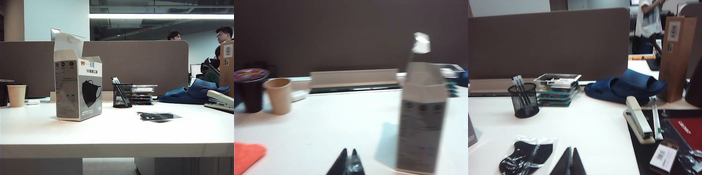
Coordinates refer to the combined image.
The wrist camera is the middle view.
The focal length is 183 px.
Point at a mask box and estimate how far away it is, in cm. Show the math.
Position in the image: (422, 118)
Edges: (400, 114), (443, 121)
Size in pixels = sqrt((443 - 400)**2 + (121 - 114)**2) = 44 px
Actual size ~ 7.1 cm
Depth = focal length * actual size / size in pixels = 183 * 7.1 / 44 = 29.5 cm
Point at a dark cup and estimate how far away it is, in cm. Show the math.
Position in the image: (250, 89)
Edges: (251, 68), (251, 113)
Size in pixels = 113 - 68 = 45 px
Actual size ~ 13.6 cm
Depth = focal length * actual size / size in pixels = 183 * 13.6 / 45 = 55.3 cm
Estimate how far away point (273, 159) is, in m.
0.39
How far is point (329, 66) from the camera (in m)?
0.79
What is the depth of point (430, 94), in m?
0.29
